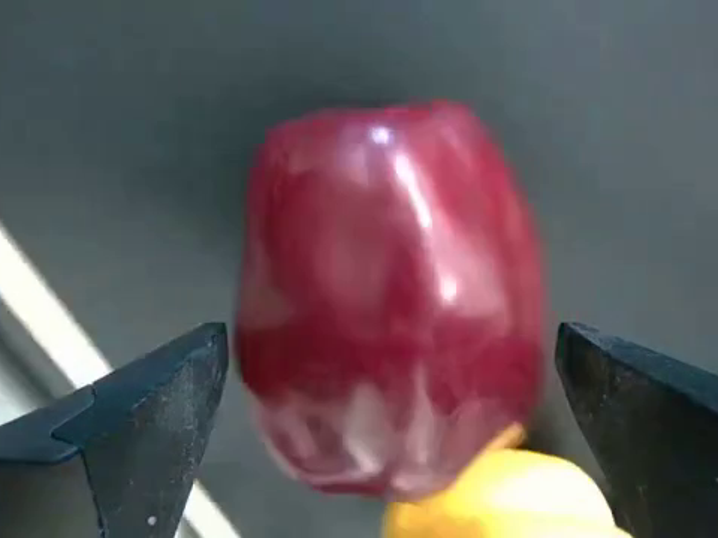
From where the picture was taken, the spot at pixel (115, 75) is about 13.5 cm away.
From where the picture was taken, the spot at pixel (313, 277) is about 9.8 cm away.
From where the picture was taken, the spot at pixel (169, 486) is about 8.1 cm away.
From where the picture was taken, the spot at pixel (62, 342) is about 16.9 cm away.
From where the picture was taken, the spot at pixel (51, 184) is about 14.7 cm away.
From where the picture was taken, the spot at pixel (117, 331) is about 16.9 cm away.
